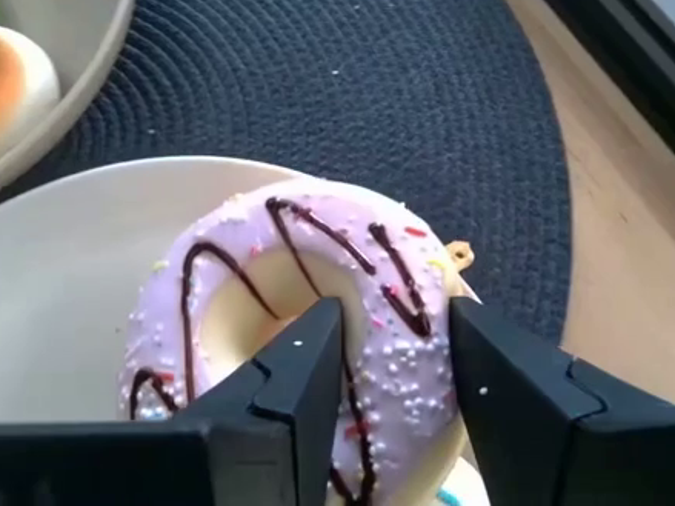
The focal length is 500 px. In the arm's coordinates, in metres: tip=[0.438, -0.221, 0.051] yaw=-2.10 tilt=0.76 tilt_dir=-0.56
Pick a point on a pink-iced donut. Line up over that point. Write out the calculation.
Pink-iced donut: at (303, 239)
Spot straight below the gripper: (403, 314)
Error right in the image ≈ -0.022 m
Error up in the image ≈ 0.015 m
Image right, in the arm's axes = (cos(yaw), sin(yaw)) = (cos(-2.10), sin(-2.10)) = (-0.505, -0.863)
Image up, in the arm's axes = (-sin(yaw), cos(yaw)) = (0.863, -0.505)
Move = error right * image right + error up * image up = -0.022 * (-0.505, -0.863) + 0.015 * (0.863, -0.505) = (0.024, 0.011) m
Target = tip + move = (0.438, -0.221) + (0.024, 0.011) = (0.462, -0.210) m
Length of the move = sqrt(0.024^2 + 0.011^2) = 0.026 m
Lined up already (within 0.02 m)? 0.026 >= 0.02, so no
